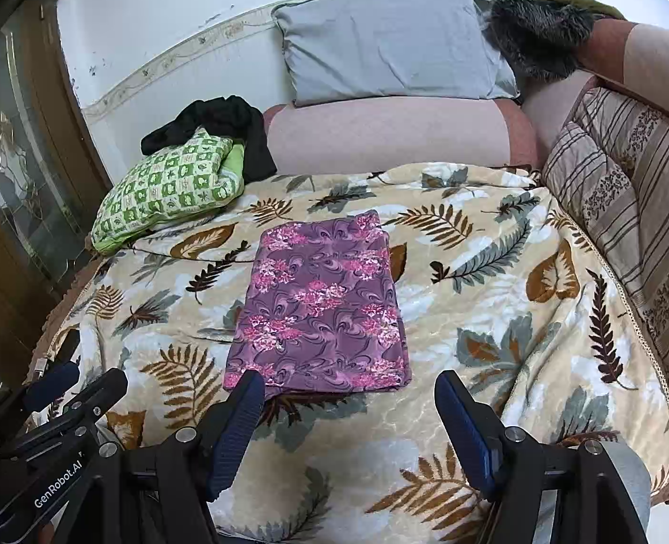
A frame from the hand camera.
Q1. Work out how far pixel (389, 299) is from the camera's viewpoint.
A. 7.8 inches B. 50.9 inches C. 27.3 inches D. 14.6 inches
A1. D. 14.6 inches

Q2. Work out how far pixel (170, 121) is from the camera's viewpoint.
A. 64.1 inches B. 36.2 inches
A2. B. 36.2 inches

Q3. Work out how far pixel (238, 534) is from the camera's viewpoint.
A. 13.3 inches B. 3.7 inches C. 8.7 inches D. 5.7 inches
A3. C. 8.7 inches

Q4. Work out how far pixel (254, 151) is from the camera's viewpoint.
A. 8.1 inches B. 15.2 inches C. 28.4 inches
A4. C. 28.4 inches

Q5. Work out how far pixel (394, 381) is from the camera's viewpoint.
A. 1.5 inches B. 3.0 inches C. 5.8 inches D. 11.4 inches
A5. D. 11.4 inches

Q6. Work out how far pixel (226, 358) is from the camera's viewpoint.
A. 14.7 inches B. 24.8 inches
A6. A. 14.7 inches

